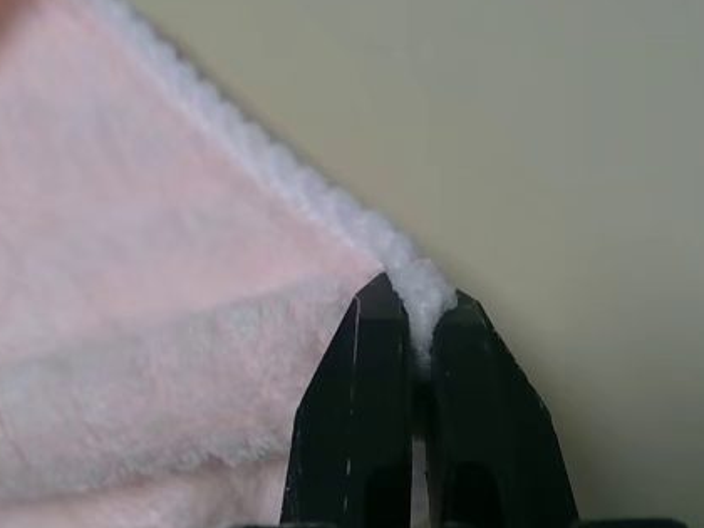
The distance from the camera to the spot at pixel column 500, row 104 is 178 millimetres.
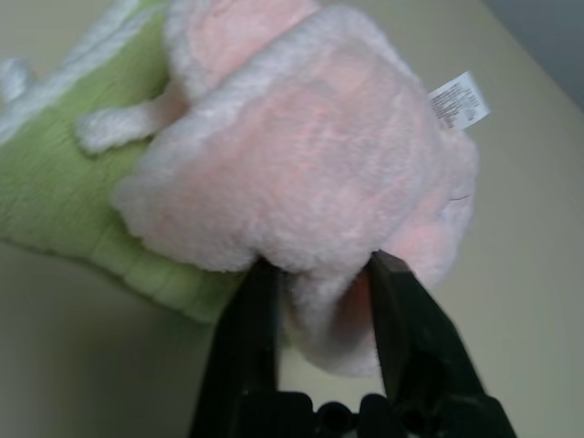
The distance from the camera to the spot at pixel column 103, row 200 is 133 millimetres.
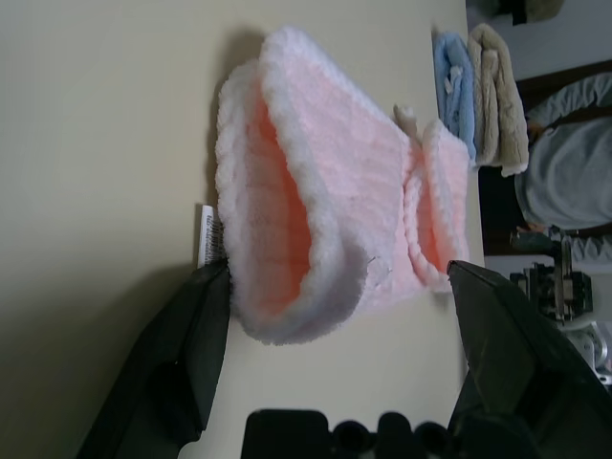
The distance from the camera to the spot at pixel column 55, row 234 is 87 millimetres.
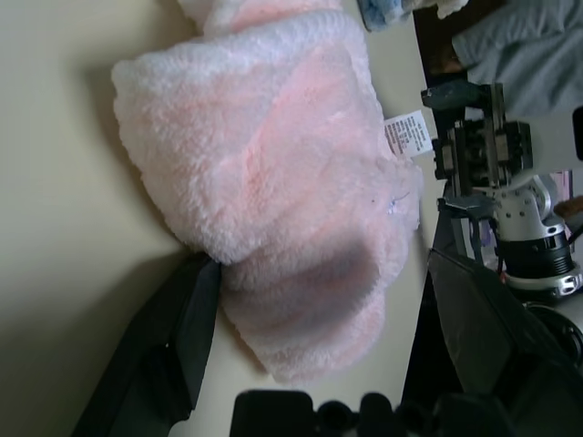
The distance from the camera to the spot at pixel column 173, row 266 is 116 millimetres.
